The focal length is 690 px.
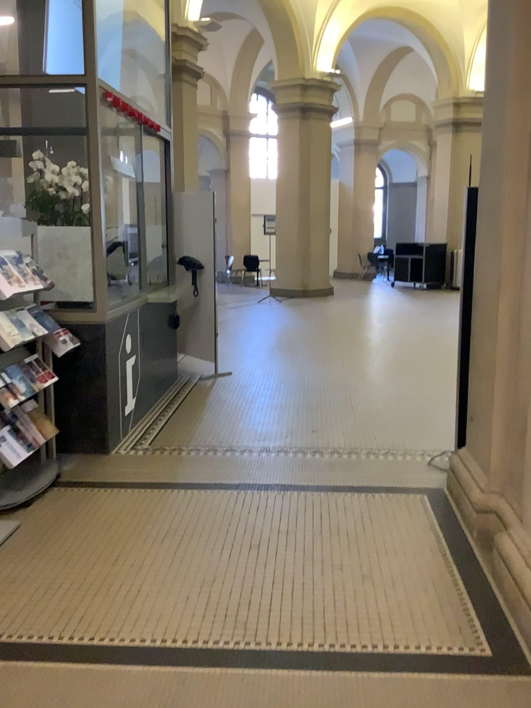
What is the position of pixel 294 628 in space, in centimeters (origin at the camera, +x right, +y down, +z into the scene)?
(11, 108, 275)

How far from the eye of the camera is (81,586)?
3.07 metres

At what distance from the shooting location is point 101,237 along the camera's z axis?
4.65 metres

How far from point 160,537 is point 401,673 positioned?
151 cm

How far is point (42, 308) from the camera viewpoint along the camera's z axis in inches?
179

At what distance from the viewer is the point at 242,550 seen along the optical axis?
341 cm

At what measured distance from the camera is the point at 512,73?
3.11m

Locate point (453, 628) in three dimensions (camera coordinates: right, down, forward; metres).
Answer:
(0.74, 1.08, 2.73)

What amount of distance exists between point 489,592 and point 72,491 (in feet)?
7.94

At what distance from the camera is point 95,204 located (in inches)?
180

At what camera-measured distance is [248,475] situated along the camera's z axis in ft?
14.5

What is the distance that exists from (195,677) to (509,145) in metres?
2.56

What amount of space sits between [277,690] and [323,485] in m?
1.92

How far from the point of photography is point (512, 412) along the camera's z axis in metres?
3.01

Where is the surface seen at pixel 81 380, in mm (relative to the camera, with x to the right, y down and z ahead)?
(-1256, 180, 4737)

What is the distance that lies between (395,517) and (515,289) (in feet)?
4.86

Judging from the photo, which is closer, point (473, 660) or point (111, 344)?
point (473, 660)

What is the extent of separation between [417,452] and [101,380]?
223 centimetres

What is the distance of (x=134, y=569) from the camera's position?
3.22 metres
